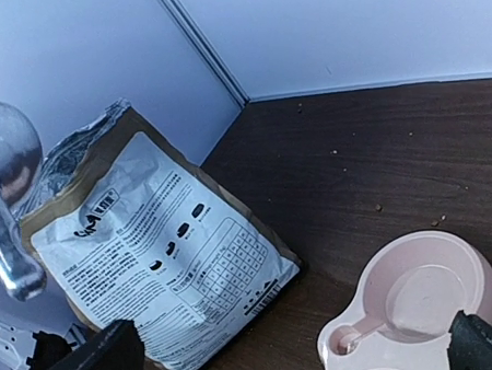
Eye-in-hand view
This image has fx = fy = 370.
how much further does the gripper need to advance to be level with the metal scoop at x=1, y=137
2 in
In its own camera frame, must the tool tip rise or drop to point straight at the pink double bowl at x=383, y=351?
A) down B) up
A
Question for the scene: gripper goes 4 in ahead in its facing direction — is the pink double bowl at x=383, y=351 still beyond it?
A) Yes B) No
A
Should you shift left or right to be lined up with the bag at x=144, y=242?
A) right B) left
B
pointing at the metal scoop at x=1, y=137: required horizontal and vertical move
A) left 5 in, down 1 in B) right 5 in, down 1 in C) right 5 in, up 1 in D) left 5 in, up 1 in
D
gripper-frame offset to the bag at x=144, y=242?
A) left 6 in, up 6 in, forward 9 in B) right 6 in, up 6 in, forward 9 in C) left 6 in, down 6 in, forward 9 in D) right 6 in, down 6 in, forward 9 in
C
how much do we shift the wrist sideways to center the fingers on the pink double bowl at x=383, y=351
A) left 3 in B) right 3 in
B
